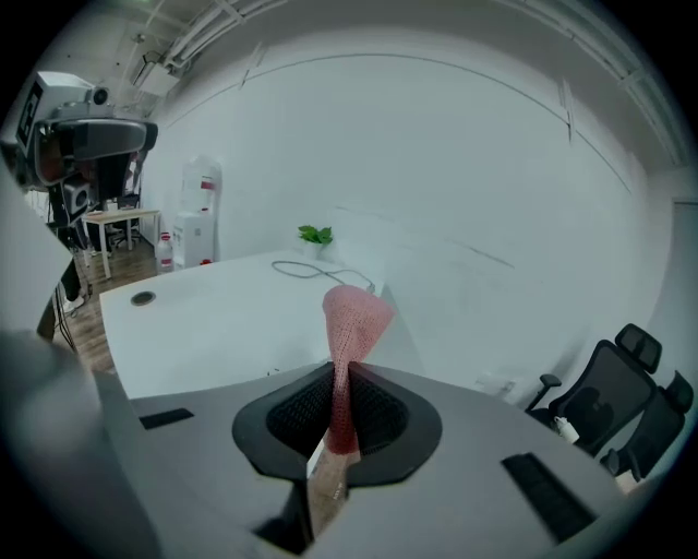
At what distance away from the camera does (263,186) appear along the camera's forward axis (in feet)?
3.131

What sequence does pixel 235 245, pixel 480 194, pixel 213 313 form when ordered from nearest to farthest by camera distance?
pixel 213 313, pixel 480 194, pixel 235 245

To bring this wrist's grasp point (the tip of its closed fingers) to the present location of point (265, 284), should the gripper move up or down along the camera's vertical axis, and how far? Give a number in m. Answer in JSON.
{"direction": "up", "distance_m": 0.045}

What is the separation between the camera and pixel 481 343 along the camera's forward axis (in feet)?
2.625

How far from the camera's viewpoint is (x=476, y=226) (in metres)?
0.674

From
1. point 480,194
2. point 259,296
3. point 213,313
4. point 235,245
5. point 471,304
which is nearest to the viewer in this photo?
point 213,313

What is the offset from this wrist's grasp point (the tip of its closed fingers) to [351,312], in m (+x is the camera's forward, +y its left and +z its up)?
(0.020, -0.010, 0.029)

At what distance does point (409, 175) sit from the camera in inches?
27.93

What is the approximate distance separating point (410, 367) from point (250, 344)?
102.3cm

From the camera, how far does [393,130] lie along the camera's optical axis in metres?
0.659

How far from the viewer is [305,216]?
3.035 ft

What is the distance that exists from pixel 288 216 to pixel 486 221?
1106mm

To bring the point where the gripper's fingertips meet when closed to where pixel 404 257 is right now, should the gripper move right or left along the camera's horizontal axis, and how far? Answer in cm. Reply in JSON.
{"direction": "right", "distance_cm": 29.5}

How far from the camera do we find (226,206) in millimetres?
1099

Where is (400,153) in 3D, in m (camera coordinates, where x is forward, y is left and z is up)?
(0.688, -0.263, 0.645)

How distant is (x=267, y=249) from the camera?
1.067m

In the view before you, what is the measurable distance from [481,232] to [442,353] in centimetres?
72.3

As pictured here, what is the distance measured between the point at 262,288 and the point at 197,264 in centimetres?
122.4

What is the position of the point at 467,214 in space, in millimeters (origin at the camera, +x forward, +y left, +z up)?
(675, -582, 329)

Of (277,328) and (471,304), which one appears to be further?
(471,304)

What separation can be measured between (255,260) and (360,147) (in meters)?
0.775

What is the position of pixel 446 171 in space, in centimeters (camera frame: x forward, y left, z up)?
(65.1, -48.0, 53.6)

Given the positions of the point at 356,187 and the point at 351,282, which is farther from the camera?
the point at 356,187

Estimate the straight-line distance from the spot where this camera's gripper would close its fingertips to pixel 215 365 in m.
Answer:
0.237

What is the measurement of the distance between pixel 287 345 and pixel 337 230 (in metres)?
0.723

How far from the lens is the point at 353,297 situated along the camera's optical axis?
138 millimetres

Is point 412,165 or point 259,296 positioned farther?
point 412,165
